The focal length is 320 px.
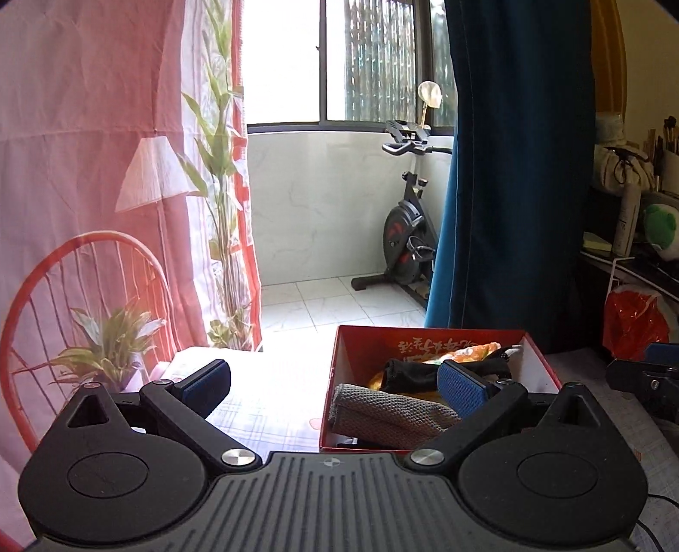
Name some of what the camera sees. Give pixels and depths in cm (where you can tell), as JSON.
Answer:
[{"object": "dark blue curtain", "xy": [510, 168], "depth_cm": 46.6}, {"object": "grey knitted cloth", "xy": [390, 415], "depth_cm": 30.6}, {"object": "red cardboard box", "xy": [362, 340], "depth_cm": 47.5}, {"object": "pink printed curtain", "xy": [81, 168], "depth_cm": 30.6}, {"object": "exercise bike", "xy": [407, 228]}]

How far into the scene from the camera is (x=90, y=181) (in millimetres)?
329

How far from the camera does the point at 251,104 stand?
1.804 meters

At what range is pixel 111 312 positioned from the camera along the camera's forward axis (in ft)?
1.309

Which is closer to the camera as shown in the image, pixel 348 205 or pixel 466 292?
pixel 466 292

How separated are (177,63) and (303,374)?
0.668 meters

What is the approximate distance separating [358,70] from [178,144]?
1.840m

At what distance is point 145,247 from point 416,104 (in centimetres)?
220.3

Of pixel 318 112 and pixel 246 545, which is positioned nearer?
pixel 246 545

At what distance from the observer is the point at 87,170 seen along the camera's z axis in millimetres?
319

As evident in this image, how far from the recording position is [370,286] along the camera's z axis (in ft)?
6.904

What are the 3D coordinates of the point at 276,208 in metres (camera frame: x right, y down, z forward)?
(-0.399, -0.427, 1.979)

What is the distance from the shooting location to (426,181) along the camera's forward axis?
5.268 ft

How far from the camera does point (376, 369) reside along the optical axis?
491 millimetres

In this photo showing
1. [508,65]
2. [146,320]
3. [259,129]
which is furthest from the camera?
[259,129]

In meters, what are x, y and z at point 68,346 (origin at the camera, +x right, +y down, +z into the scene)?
(-0.354, 0.089, 0.300)

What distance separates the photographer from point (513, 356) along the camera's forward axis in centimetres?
45.1

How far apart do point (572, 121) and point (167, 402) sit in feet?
2.012
